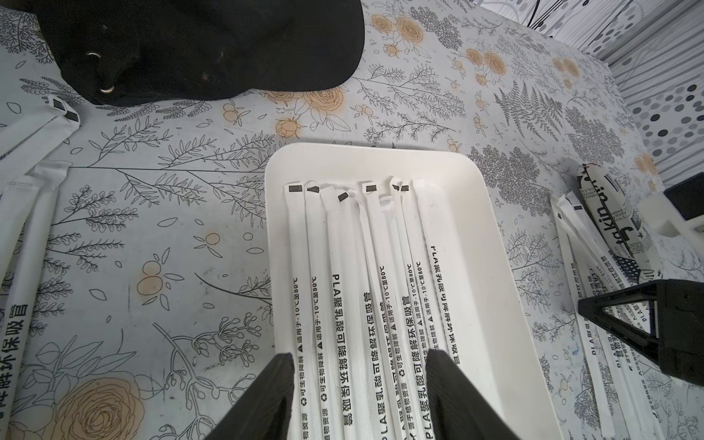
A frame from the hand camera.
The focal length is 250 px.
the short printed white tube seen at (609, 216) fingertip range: 386 mm
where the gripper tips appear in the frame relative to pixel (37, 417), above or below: above
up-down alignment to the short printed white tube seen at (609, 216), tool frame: down by 46 mm
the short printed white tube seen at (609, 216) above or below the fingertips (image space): above
